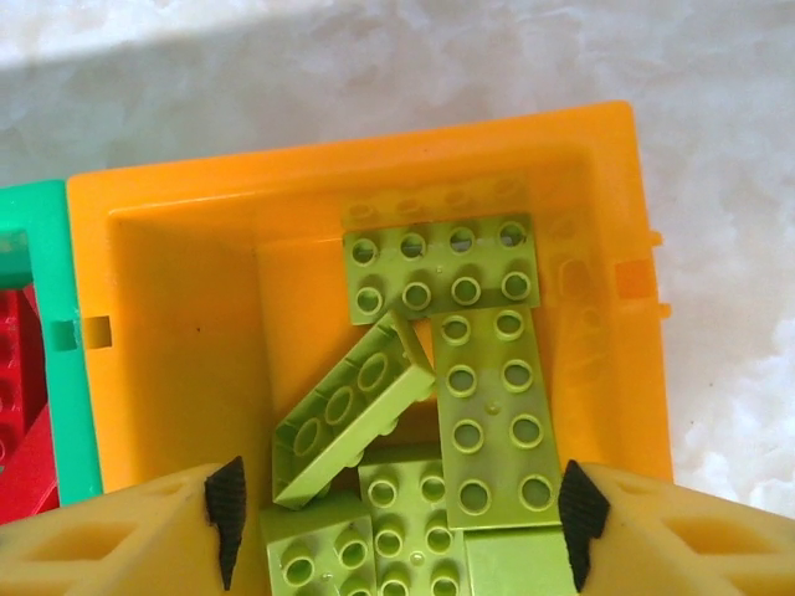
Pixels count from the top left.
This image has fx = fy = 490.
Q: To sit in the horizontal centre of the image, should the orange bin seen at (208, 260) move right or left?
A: Right.
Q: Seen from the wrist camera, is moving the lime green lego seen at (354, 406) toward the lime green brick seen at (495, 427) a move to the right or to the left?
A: Right.
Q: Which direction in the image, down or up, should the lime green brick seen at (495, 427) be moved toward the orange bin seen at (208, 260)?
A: Up.
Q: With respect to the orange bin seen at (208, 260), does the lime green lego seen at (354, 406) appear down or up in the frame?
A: Down.
